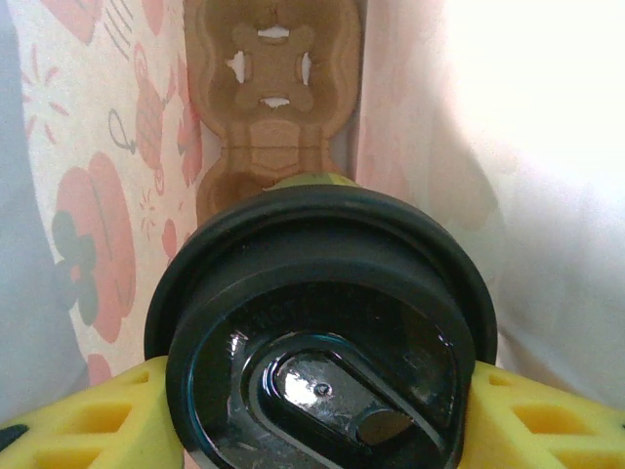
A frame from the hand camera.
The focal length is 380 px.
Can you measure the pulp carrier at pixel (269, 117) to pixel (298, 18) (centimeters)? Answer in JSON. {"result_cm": 6.4}
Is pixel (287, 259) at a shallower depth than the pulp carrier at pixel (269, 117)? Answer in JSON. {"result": true}
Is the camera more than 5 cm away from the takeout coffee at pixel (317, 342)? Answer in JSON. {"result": true}
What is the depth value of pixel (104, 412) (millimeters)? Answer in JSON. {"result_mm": 71}
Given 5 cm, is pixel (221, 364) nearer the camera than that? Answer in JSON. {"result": false}
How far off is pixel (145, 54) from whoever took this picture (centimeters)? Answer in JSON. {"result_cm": 15.9}
